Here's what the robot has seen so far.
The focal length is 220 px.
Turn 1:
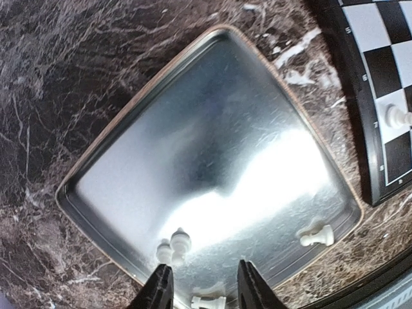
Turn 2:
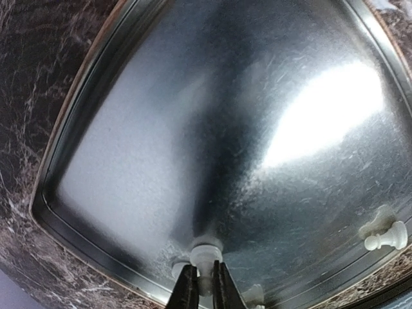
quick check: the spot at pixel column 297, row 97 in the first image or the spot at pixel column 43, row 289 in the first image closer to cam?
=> Closer: the spot at pixel column 297, row 97 in the first image
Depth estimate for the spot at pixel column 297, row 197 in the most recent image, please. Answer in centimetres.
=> Around 8.5 centimetres.
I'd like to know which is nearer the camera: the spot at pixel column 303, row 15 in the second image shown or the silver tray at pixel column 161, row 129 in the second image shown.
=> I'd say the spot at pixel column 303, row 15 in the second image shown.
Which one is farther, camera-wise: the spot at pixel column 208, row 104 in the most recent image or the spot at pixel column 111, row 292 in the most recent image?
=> I'd go with the spot at pixel column 111, row 292 in the most recent image.
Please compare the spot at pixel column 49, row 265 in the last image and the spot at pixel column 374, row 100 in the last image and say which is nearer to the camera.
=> Looks like the spot at pixel column 374, row 100 in the last image.
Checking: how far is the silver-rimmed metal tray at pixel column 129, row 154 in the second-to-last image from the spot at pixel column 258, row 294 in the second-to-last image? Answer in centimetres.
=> Somewhere around 11.2 centimetres.
